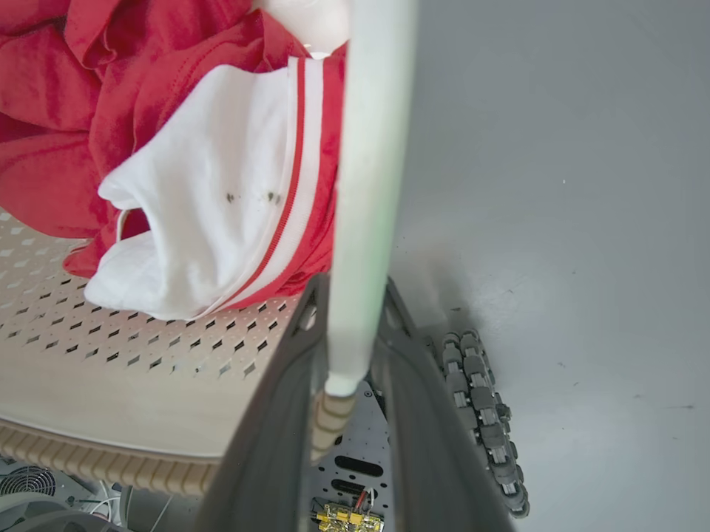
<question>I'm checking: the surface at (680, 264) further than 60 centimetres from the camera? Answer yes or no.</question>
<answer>No</answer>
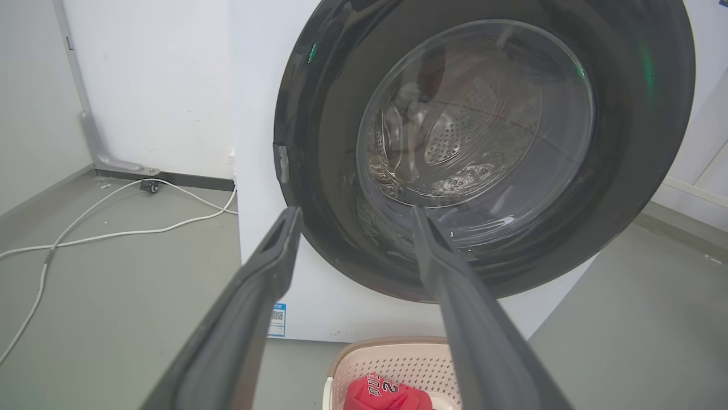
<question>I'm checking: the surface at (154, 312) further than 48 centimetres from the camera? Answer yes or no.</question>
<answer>Yes</answer>
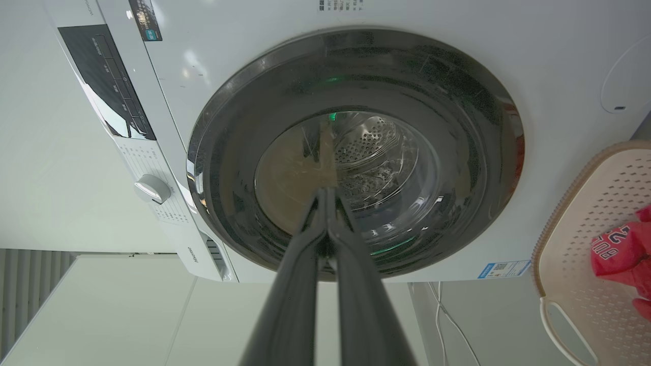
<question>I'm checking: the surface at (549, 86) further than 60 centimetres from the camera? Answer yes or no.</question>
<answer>No</answer>
